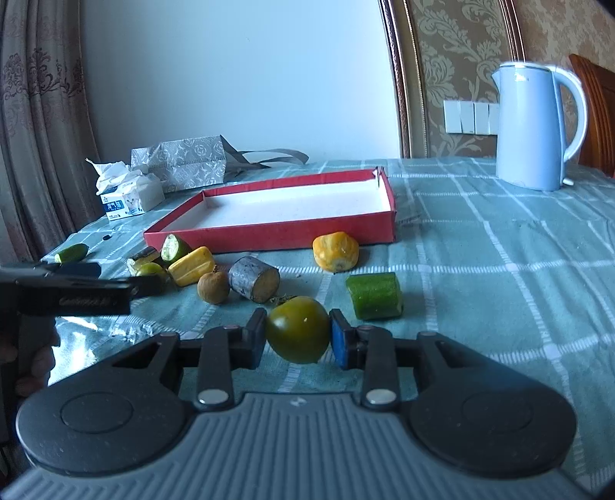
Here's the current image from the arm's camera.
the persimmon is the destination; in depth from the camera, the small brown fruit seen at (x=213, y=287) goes closer
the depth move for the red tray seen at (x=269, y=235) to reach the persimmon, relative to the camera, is closer
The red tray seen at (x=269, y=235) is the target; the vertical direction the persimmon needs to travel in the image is up.
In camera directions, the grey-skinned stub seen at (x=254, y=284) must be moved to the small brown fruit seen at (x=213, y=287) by 4 cm to the left, 1 cm down and 1 cm forward.
